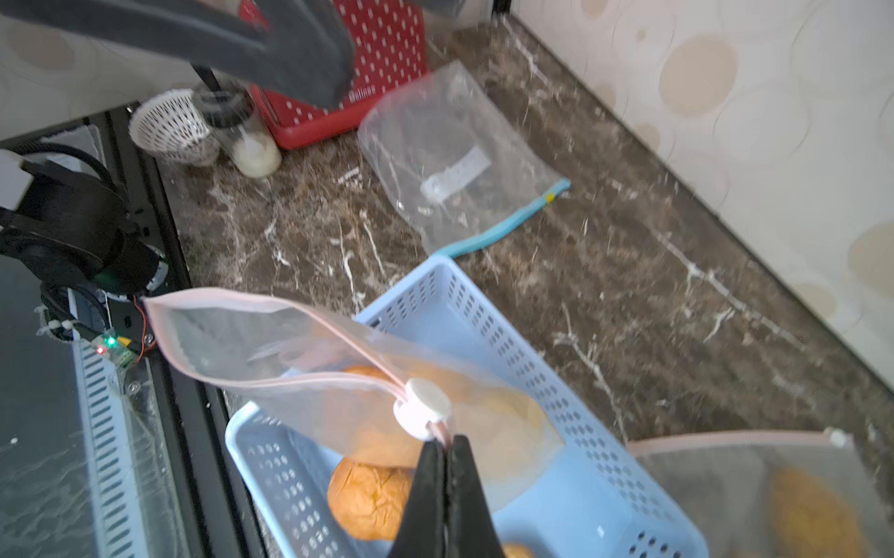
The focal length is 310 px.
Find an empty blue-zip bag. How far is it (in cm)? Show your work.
Location: (450, 163)
Opposite edges: (400, 87), (509, 232)
Apparent size = √((509 − 400)² + (232 − 87)²) = 181 px
True size ≈ 27.7 cm
Depth = focal length × true size ÷ apparent size = 310 × 27.7 ÷ 181 = 47.4 cm
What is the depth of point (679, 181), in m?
0.519
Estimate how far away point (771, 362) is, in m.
0.405
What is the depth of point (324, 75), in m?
0.067
